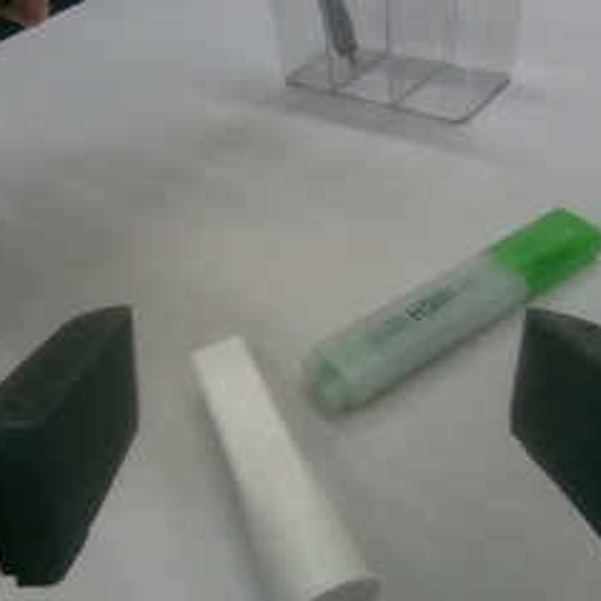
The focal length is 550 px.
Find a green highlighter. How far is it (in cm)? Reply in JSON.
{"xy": [369, 356], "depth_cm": 17.6}
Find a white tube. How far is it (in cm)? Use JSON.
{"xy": [309, 562], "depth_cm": 12.6}
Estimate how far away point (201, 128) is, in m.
0.33
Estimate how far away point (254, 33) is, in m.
0.42
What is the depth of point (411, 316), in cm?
18.4
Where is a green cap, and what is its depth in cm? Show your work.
Position in the image: (549, 249)
Endpoints: (533, 223), (565, 277)
Size in pixels = sqrt((565 - 533)^2 + (277 - 223)^2) = 63 px
Physical size ≈ 2.3 cm
Depth = focal length * physical size / size in pixels = 550 * 2.3 / 63 = 20.1 cm
